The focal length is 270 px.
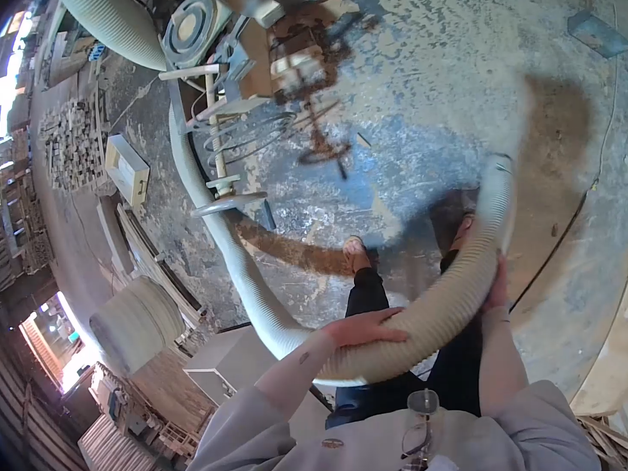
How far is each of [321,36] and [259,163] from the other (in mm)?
690

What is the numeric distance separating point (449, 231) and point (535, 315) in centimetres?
69.0

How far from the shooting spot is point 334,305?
144.9 cm

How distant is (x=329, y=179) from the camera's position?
3.846 ft

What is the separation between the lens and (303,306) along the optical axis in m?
1.54

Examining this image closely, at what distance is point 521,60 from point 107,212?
322.7 cm

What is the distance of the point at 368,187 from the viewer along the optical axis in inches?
43.52

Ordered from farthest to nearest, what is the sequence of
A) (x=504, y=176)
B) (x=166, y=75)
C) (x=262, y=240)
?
1. (x=262, y=240)
2. (x=504, y=176)
3. (x=166, y=75)

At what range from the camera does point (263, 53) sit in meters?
0.59

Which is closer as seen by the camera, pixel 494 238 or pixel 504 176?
pixel 494 238

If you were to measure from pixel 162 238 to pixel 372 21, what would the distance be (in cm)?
201.2

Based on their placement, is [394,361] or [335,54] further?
[335,54]

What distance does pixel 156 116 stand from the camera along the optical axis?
58.89 inches

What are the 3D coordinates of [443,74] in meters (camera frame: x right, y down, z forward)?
(0.482, -0.642, 0.804)

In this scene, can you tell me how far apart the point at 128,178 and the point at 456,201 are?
2.33 m

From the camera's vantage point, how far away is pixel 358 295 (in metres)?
1.11

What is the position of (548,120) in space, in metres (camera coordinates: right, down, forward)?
(0.915, -0.479, 0.668)

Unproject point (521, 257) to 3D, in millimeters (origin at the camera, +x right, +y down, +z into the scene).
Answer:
(896, 98, 891)

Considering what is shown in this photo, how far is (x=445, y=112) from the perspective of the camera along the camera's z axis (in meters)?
0.86

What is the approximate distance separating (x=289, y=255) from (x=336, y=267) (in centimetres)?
26.0

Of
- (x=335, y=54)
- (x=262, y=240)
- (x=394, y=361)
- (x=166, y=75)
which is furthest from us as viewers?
(x=262, y=240)

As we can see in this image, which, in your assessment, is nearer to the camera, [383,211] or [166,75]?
[166,75]

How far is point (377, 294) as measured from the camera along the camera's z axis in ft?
3.51
